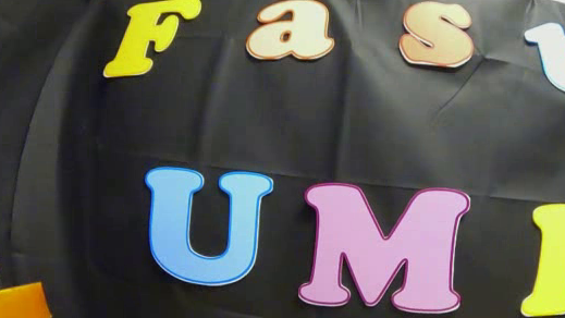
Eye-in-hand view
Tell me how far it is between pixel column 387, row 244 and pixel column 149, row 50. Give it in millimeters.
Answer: Around 860 mm
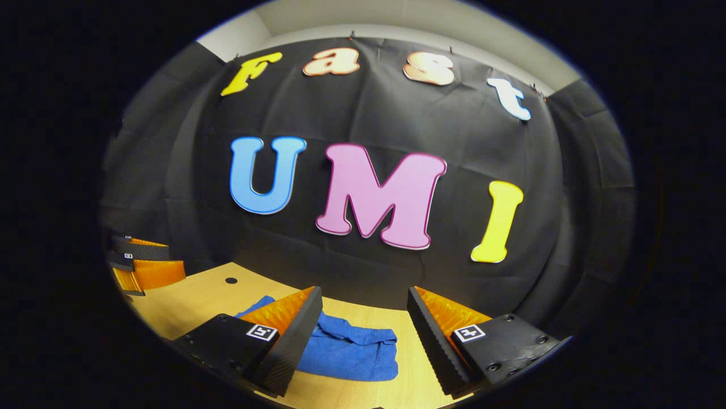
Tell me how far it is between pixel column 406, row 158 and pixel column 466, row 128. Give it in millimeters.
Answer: Around 250 mm
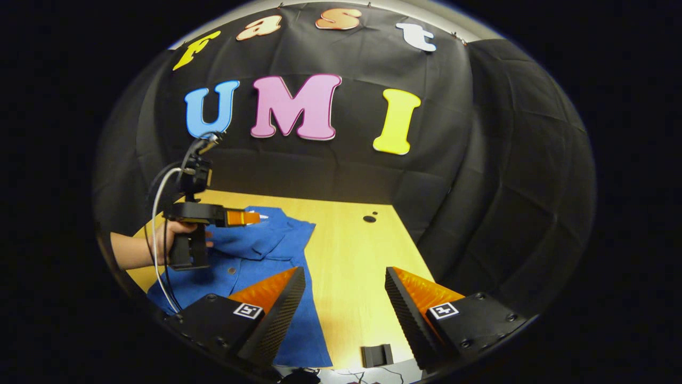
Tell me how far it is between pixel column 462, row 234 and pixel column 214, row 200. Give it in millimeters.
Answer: Around 1242 mm
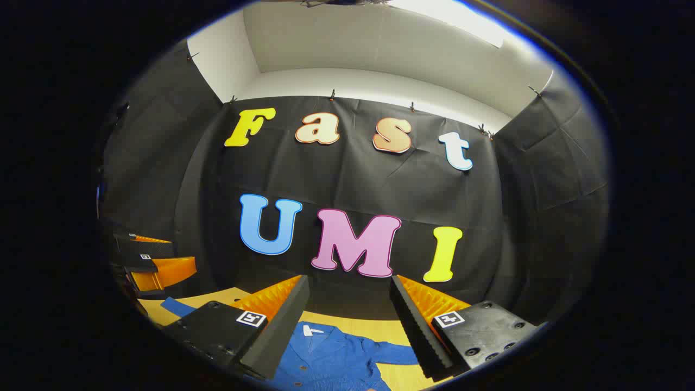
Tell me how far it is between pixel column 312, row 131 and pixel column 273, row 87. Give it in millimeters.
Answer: Around 919 mm
